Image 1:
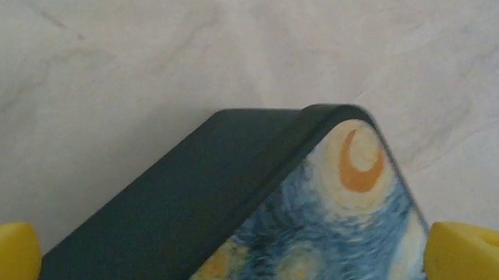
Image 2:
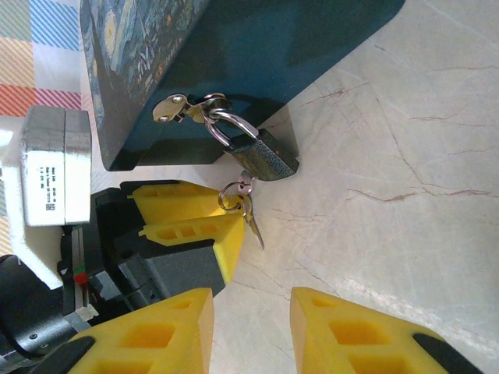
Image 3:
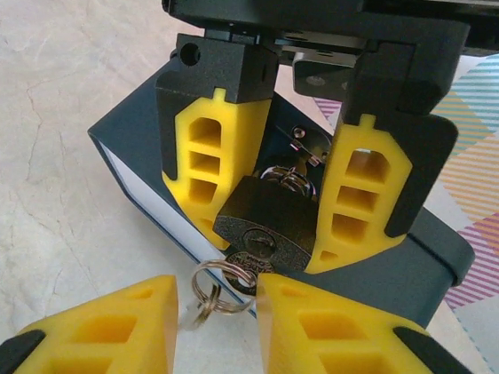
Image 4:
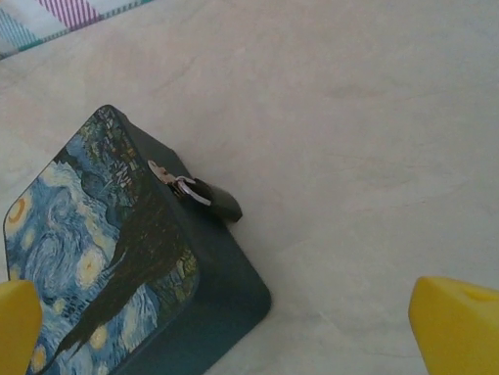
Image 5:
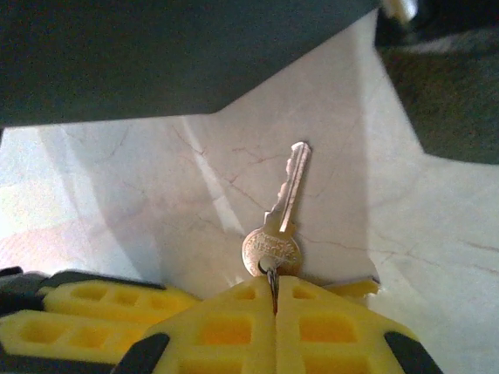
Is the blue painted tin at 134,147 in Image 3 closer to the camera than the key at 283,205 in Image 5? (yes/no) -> No.
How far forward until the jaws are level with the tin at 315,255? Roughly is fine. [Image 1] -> 12 mm.
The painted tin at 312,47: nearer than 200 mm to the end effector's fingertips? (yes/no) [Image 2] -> Yes.
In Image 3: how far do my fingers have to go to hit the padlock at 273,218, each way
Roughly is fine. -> Right by 19 mm / up by 6 mm / forward by 25 mm.
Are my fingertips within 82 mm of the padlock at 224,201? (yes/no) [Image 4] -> No.
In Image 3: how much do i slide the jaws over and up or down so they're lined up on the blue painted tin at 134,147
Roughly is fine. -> Left by 37 mm / up by 7 mm.
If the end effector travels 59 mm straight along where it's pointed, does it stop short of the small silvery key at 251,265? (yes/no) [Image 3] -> No.
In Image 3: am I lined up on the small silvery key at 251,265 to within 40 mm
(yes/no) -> Yes.
